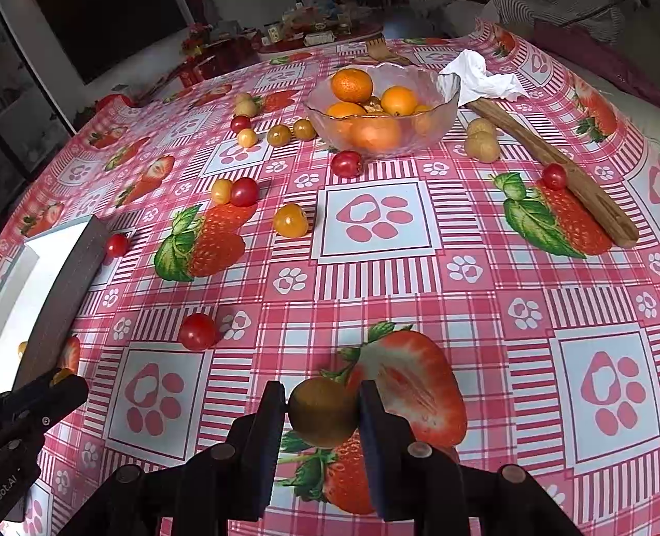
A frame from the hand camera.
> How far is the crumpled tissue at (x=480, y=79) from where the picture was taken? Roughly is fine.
10 inches
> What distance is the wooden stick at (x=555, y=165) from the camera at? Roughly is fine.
7 inches
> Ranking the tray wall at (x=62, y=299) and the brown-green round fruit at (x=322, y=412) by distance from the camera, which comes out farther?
the tray wall
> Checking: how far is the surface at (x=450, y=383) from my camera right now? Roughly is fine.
5 inches
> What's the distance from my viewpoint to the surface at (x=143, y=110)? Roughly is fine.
22 inches
